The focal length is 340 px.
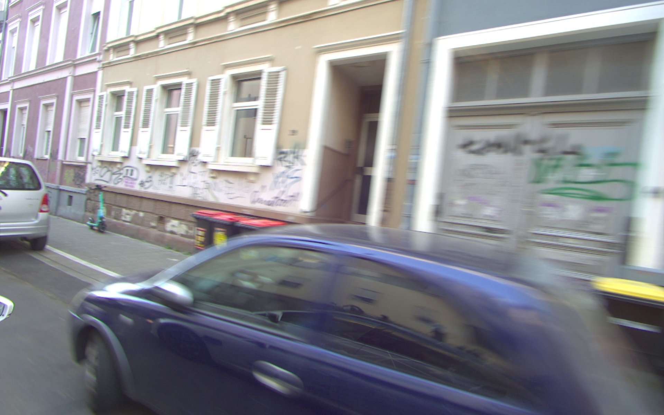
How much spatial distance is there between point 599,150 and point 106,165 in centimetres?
1153

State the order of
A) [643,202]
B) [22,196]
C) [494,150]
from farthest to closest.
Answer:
1. [22,196]
2. [494,150]
3. [643,202]

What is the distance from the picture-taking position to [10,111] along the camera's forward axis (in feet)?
48.3

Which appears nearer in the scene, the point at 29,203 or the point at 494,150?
the point at 494,150

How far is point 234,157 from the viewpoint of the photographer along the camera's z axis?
302 inches

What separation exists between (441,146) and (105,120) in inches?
395

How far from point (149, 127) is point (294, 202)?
16.9 ft

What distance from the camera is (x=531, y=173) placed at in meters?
4.36

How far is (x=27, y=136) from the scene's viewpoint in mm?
13442

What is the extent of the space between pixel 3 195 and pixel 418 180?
6698 mm

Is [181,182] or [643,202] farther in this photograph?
[181,182]

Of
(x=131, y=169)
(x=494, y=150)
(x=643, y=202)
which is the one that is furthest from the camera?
(x=131, y=169)

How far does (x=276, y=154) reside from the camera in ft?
21.2

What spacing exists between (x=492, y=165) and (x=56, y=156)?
13.9 metres

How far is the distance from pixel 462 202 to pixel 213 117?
5.47m

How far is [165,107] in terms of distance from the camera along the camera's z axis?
8889 millimetres

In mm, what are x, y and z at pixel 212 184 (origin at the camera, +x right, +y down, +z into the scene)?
(-2634, -673, 7406)

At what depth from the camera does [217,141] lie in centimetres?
736

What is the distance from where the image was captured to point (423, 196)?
491 centimetres

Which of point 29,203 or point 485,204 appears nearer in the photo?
point 485,204

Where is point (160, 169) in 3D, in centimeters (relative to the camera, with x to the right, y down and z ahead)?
(-431, -114, 850)

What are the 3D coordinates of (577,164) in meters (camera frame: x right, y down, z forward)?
(2.93, -0.61, 4.10)

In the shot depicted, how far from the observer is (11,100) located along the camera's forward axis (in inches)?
580
